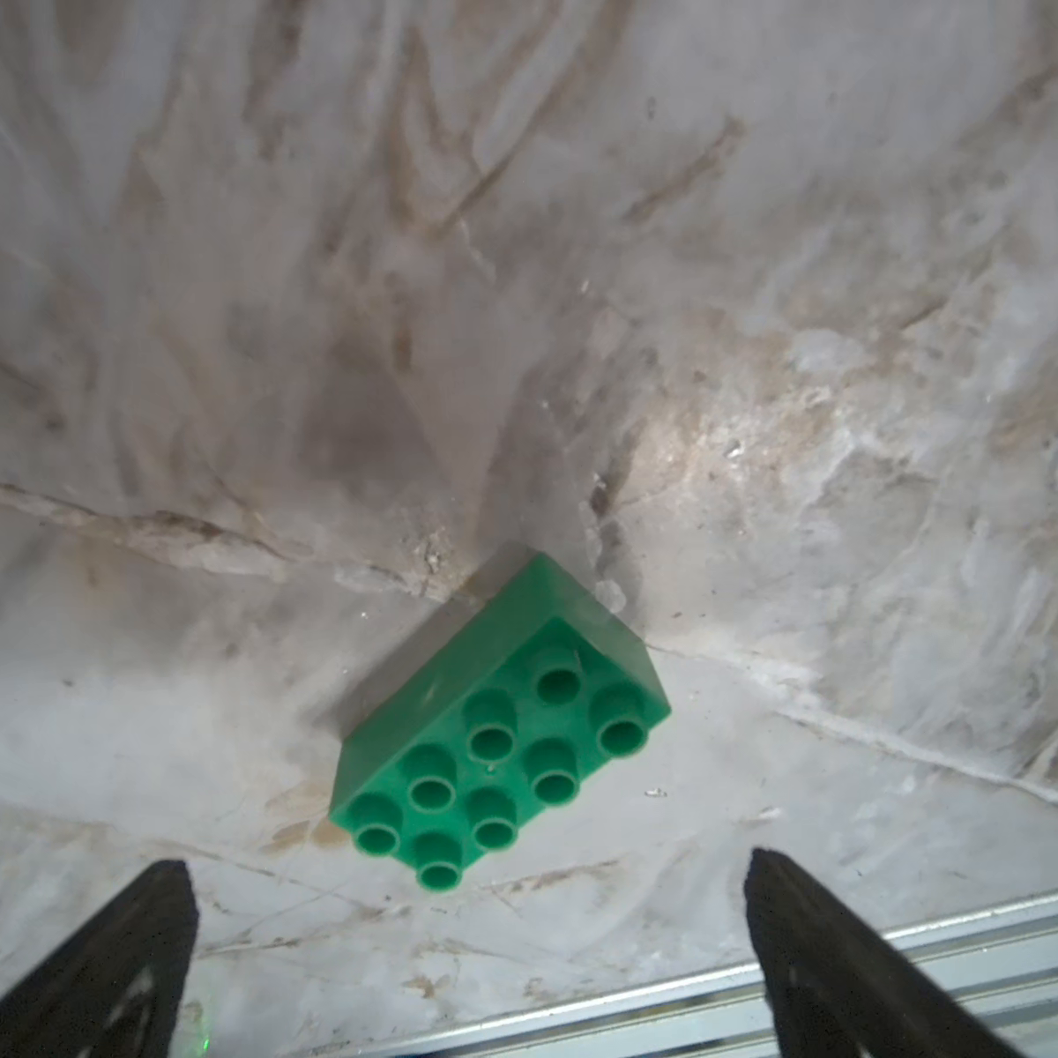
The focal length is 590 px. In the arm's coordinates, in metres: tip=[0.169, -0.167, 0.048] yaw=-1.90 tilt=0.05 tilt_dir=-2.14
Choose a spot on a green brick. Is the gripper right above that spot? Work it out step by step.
Green brick: pixel (499, 733)
Going straight down, the gripper lands at: (465, 781)
Offset right in the picture ≈ 0.007 m
Offset up in the picture ≈ 0.011 m
Picture right, in the arm's axes = (cos(yaw), sin(yaw)) = (cos(-1.90), sin(-1.90)) = (-0.323, -0.946)
Picture up, in the arm's axes = (-sin(yaw), cos(yaw)) = (0.946, -0.323)
Move = offset right · picture right + offset up · picture up = 0.007 · (-0.323, -0.946) + 0.011 · (0.946, -0.323) = (0.008, -0.010) m
Goal = tip + move = (0.169, -0.167) + (0.008, -0.010) = (0.177, -0.177) m
Distance to move = √(0.008² + (-0.010)²) = 0.013 m
Lined up (within 0.02 m)? 0.013 < 0.02, so yes
